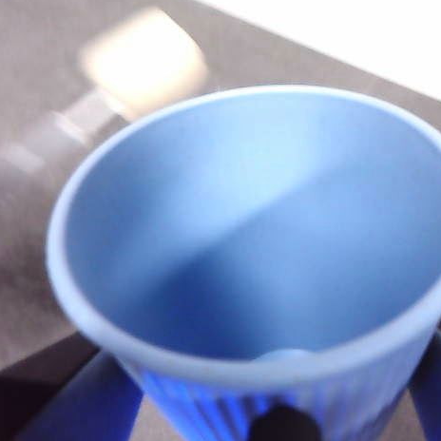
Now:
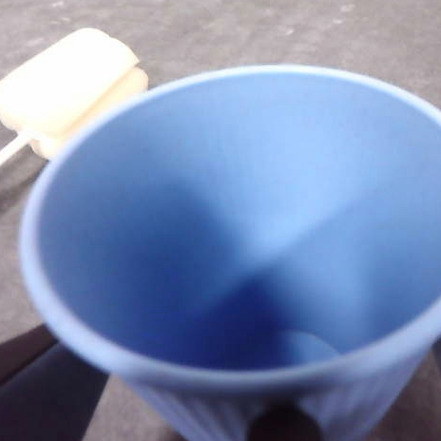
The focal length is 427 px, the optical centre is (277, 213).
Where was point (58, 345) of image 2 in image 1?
on the gripper
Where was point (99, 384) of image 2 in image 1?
on the gripper
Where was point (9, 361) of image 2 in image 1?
on the gripper
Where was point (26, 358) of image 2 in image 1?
on the gripper
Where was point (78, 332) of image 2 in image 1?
on the gripper
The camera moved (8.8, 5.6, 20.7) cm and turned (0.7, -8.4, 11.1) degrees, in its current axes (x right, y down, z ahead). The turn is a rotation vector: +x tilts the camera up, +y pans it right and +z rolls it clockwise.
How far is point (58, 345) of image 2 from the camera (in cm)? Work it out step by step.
Match in image 1: it moves with the camera, so can't triangulate
Estimated depth: about 9.3 cm
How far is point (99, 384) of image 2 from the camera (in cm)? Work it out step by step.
Match in image 1: it moves with the camera, so can't triangulate
Estimated depth: about 11.2 cm
